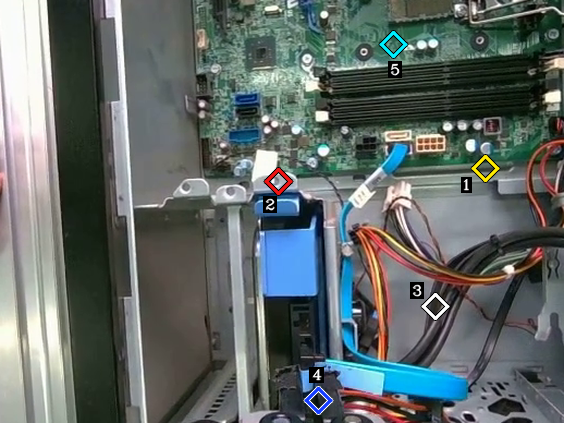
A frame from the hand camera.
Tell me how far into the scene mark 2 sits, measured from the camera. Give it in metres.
0.170m.
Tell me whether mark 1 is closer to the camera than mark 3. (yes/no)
No.
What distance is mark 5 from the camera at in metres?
0.299m.
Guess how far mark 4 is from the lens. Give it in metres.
0.133m.
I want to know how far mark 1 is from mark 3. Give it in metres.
0.108m.
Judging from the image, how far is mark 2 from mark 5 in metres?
0.183m.
